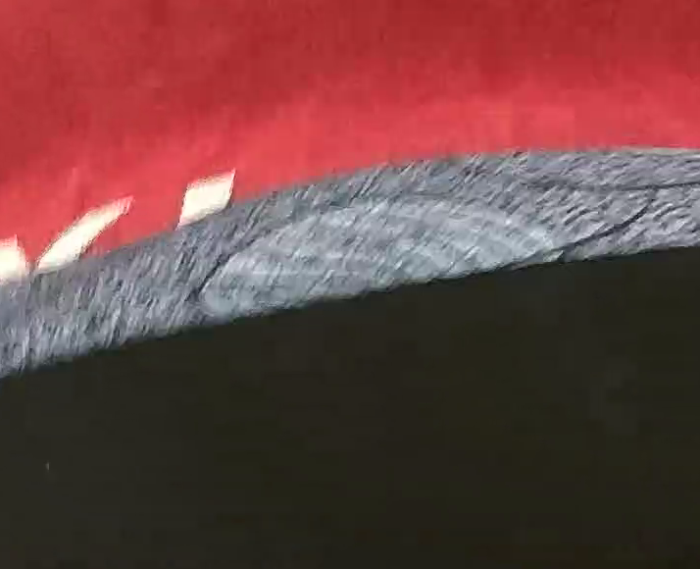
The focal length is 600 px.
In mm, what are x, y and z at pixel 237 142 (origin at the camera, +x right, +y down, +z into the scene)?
(-38, -50, 203)

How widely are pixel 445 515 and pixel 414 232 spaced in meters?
0.075

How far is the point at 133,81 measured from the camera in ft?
0.610

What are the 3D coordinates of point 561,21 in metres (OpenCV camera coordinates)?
(0.073, -0.097, 0.191)

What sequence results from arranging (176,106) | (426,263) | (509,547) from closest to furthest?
(509,547)
(426,263)
(176,106)

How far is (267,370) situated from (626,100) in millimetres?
169

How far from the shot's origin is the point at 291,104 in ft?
0.665

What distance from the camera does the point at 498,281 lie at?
0.511 feet

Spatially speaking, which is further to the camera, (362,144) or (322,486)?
(362,144)

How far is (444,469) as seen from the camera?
0.409 ft

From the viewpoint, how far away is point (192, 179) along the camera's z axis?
19.8 centimetres

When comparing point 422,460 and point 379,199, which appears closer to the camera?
point 422,460

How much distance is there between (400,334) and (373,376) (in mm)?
13

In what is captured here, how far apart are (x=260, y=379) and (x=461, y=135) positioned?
0.111 meters

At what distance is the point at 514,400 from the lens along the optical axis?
0.131 m

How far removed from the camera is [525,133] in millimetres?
201

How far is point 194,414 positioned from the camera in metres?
0.142

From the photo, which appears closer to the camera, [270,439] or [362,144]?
[270,439]

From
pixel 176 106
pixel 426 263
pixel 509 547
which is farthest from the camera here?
pixel 176 106

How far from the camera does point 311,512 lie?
0.123 metres

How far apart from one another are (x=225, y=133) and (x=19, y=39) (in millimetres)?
79

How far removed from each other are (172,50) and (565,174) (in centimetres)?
12.7

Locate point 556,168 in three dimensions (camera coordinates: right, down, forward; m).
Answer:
(0.059, -0.036, 0.166)
